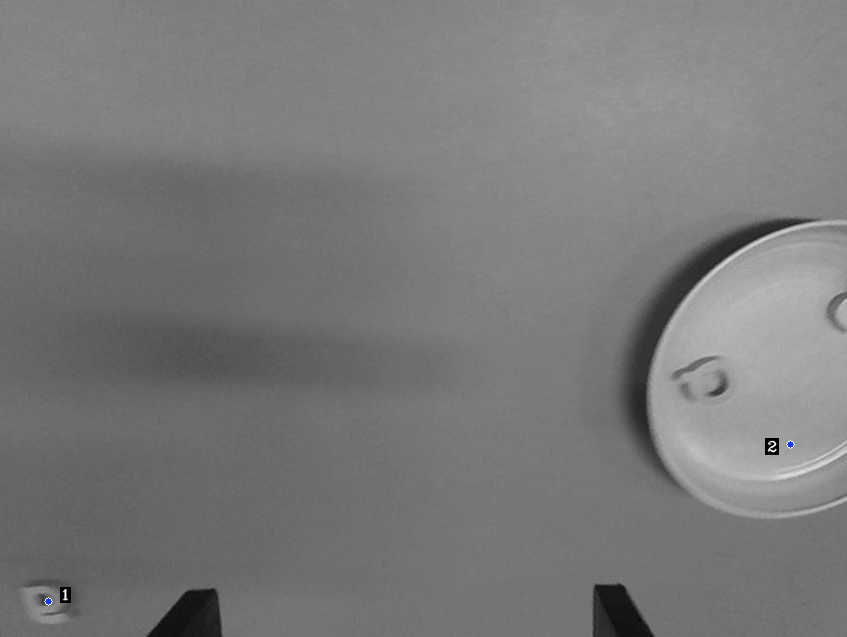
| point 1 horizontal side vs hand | left |
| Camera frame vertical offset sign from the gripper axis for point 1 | down |
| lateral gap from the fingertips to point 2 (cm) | 24 right |
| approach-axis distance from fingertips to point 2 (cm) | 26 |
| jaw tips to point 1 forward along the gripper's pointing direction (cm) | 27 |
